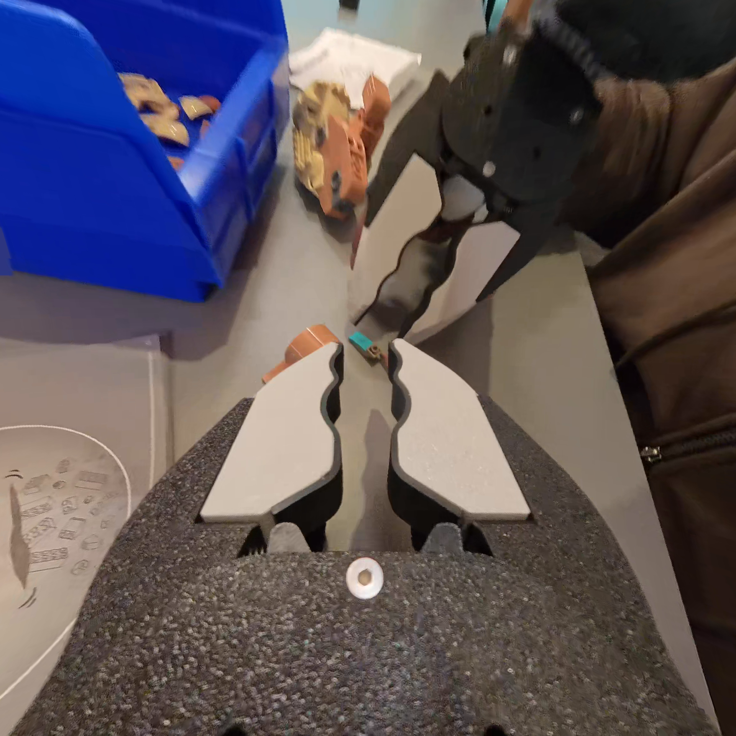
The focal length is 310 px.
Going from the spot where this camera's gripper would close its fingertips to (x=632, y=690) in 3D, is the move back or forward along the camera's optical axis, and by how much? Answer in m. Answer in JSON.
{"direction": "back", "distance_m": 0.105}

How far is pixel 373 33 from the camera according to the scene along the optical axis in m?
0.698

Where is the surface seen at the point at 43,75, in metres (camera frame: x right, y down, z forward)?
(-0.095, -0.085, 0.090)

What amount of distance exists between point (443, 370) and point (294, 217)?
21.0 centimetres

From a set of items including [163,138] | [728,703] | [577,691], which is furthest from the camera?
[163,138]

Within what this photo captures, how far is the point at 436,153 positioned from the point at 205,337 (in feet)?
0.530

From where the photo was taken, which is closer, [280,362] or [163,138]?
[280,362]

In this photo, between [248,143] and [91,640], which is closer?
[91,640]

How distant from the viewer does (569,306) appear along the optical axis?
26.9cm

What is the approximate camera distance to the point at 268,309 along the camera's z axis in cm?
20.5

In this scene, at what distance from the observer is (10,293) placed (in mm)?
174

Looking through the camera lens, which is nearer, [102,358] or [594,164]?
[102,358]

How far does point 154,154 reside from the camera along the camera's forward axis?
0.357ft

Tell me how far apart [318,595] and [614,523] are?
214 mm

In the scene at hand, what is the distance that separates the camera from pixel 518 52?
0.434ft

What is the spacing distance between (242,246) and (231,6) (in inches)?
6.32

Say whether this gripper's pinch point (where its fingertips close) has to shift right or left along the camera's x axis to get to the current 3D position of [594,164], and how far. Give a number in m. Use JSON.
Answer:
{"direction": "right", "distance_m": 0.189}

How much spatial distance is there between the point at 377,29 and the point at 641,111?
2.542 ft

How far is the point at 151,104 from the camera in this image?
229mm

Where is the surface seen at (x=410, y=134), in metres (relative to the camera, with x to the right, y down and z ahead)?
(0.020, -0.112, 0.148)

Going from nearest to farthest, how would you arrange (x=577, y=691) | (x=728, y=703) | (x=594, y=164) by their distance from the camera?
(x=577, y=691)
(x=728, y=703)
(x=594, y=164)

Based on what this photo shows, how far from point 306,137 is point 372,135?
0.059 meters

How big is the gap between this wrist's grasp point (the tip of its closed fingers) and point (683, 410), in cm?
20.0

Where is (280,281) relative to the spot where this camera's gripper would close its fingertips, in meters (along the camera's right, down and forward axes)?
(-0.061, -0.051, 0.074)

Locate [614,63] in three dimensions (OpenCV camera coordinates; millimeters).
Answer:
(80, -98, 100)

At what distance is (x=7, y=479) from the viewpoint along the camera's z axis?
13.1 cm

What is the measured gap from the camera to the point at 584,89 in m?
0.137
